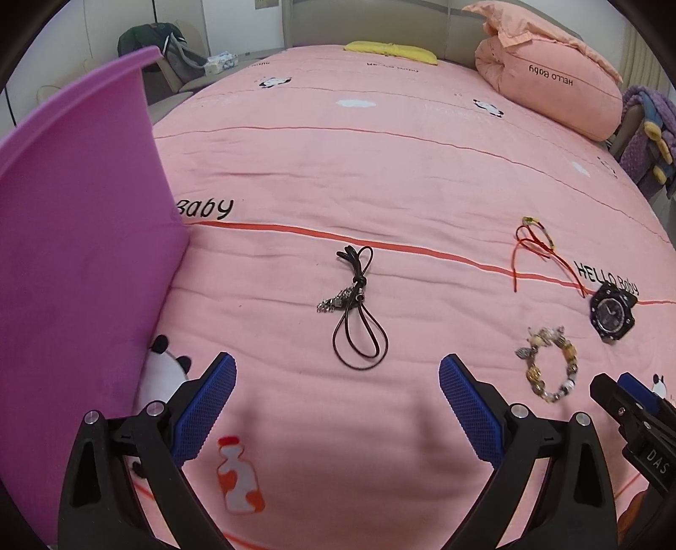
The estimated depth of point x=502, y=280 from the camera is 0.201 metres.
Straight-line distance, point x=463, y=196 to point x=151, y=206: 0.307 metres.
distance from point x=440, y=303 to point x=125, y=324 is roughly 0.231 metres
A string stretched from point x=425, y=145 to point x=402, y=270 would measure 0.242 metres.
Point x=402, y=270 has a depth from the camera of 0.202 metres.
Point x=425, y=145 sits 0.328 metres from the camera.
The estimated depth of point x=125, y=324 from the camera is 0.131 metres.
